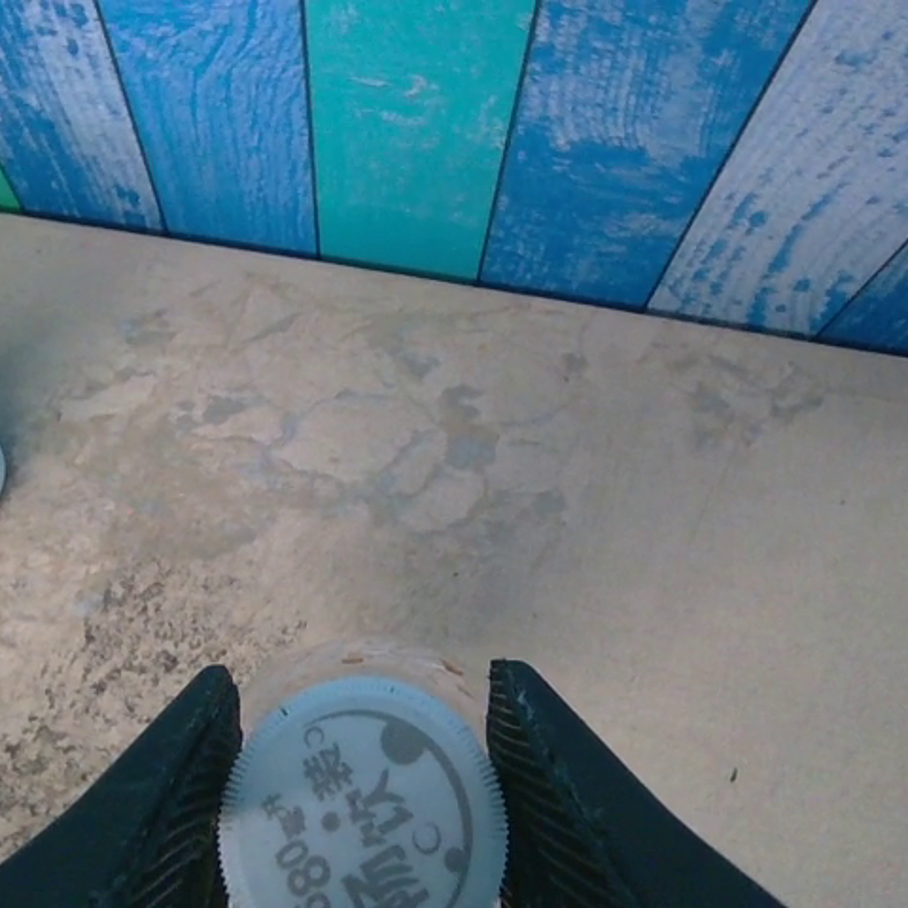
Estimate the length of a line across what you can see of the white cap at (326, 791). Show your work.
Physical span ≈ 3.0 cm
Edge pixels: (226, 791), (498, 791)
Apparent span = 498 - 226 = 272 px
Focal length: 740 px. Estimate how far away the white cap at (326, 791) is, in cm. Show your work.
Depth = focal length * physical span / apparent span = 740 * 3.0 / 272 = 8.2 cm
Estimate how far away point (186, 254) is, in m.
0.423
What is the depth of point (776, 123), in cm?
30.5
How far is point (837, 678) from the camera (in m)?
0.323
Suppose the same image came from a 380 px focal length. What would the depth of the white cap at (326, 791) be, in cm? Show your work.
Depth = focal length * physical span / apparent span = 380 * 3.0 / 272 = 4.2 cm
